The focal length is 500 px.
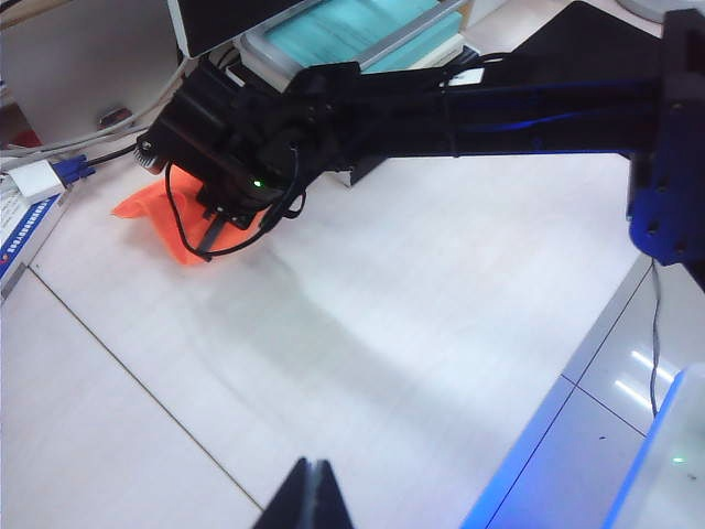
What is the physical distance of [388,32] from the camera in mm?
639

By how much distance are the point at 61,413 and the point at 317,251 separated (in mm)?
292

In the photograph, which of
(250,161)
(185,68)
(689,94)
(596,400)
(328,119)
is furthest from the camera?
(596,400)

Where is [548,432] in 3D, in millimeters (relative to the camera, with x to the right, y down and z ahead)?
(465, 416, 1254)

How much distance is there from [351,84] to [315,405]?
29.2 centimetres

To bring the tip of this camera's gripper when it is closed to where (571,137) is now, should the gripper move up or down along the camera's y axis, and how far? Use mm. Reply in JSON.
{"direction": "up", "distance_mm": 116}

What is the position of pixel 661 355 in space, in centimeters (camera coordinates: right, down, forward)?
(82.9, 24.8, 139.2)

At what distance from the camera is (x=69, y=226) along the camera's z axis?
562 millimetres

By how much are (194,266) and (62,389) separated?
17.0 cm

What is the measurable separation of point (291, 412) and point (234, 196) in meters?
0.210

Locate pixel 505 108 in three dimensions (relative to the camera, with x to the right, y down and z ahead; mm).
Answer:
(88, -97, 309)

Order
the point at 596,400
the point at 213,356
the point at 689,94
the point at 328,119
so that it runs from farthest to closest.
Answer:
the point at 596,400, the point at 213,356, the point at 328,119, the point at 689,94

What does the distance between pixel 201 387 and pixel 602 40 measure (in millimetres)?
829

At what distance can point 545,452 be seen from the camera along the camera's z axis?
1.231m

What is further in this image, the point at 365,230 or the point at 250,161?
the point at 365,230

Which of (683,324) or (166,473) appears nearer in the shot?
(166,473)

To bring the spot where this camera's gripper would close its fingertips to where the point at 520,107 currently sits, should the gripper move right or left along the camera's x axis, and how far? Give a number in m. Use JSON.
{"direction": "right", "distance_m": 0.105}

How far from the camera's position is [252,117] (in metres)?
0.390

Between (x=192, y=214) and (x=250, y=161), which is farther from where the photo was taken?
(x=192, y=214)

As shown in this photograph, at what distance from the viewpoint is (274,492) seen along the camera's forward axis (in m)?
0.436

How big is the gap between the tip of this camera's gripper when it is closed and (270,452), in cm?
38.8

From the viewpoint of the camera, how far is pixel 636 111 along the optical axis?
279mm

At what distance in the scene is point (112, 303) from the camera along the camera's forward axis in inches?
20.34

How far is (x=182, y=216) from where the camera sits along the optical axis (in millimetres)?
518

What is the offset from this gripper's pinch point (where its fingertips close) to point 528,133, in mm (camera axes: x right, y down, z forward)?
(113, -120, 218)

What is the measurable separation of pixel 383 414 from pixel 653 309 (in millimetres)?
1295

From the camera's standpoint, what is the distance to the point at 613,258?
604 mm
